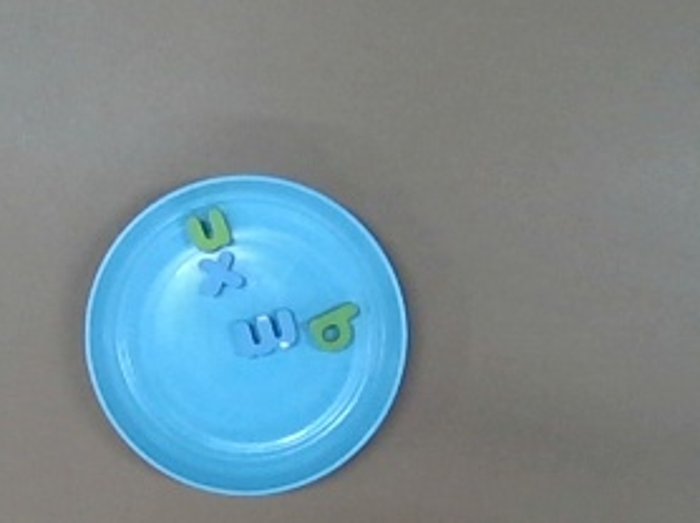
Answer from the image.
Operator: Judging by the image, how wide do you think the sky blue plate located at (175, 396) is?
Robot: Roughly 20.2 cm.
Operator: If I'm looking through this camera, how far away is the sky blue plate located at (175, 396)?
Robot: Roughly 63.3 cm.
